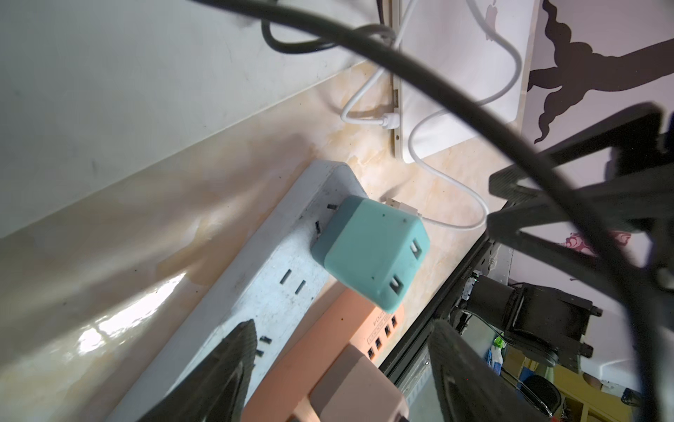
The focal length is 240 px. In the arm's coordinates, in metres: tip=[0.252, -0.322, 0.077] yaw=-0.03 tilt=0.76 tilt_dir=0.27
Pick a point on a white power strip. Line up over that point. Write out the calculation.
White power strip: pixel (272, 280)
Where the gripper would land: (289, 291)
Offset right in the image ≈ -0.008 m
Offset up in the image ≈ 0.010 m
Image right, in the arm's axes = (cos(yaw), sin(yaw)) = (cos(-0.03), sin(-0.03)) = (1.000, -0.030)
Image up, in the arm's axes = (-sin(yaw), cos(yaw)) = (0.030, 1.000)
Move = offset right × image right + offset up × image up = -0.008 × (1.000, -0.030) + 0.010 × (0.030, 1.000) = (-0.008, 0.010) m
Goal = tip + move = (0.252, -0.322) + (-0.008, 0.010) = (0.244, -0.312) m
Length of the move = √((-0.008)² + 0.010²) = 0.013 m
Lined up already (within 0.02 m)? 0.013 < 0.02, so yes
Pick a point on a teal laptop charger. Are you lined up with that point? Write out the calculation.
Teal laptop charger: pixel (370, 247)
Where the gripper would land: (289, 291)
Offset right in the image ≈ 0.025 m
Offset up in the image ≈ 0.027 m
Image right, in the arm's axes = (cos(yaw), sin(yaw)) = (cos(-0.03), sin(-0.03)) = (1.000, -0.030)
Image up, in the arm's axes = (-sin(yaw), cos(yaw)) = (0.030, 1.000)
Move = offset right × image right + offset up × image up = 0.025 × (1.000, -0.030) + 0.027 × (0.030, 1.000) = (0.026, 0.026) m
Goal = tip + move = (0.252, -0.322) + (0.026, 0.026) = (0.278, -0.296) m
Length of the move = √(0.026² + 0.026²) = 0.037 m
Lined up (within 0.02 m)? 0.037 ≥ 0.02, so no
